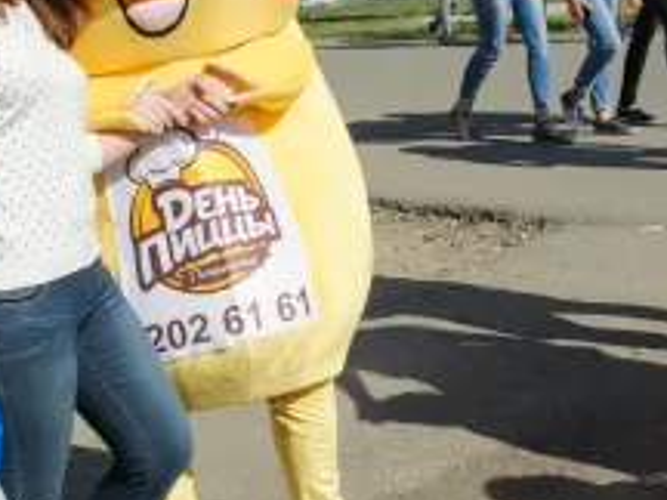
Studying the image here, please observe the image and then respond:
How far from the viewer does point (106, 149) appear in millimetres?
3154

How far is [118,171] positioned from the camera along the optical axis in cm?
332

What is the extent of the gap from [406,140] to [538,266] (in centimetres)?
319

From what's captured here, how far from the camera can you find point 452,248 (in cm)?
661

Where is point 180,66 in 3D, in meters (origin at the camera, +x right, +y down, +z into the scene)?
(-0.37, -0.44, 3.36)

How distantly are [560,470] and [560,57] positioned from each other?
324 inches

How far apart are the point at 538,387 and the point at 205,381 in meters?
1.70

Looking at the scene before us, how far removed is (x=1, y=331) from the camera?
9.09 ft

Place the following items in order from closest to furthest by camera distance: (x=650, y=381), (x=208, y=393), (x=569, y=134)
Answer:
1. (x=208, y=393)
2. (x=650, y=381)
3. (x=569, y=134)

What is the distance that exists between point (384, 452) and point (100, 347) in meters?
1.62

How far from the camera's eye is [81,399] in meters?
3.03

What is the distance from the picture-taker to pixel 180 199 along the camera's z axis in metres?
3.31

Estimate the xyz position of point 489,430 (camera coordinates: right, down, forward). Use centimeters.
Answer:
(50, 57, 448)

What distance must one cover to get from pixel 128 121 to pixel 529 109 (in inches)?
270

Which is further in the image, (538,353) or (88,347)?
(538,353)

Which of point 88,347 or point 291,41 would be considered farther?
point 291,41

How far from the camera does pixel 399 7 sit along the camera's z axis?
21753mm

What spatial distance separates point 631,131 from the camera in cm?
871

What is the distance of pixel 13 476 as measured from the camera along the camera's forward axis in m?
2.89

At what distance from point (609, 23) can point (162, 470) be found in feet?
19.0

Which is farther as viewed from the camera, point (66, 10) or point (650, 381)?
point (650, 381)

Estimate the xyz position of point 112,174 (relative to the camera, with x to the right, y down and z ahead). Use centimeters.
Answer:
(-53, -18, 333)

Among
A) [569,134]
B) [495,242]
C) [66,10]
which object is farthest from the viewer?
[569,134]
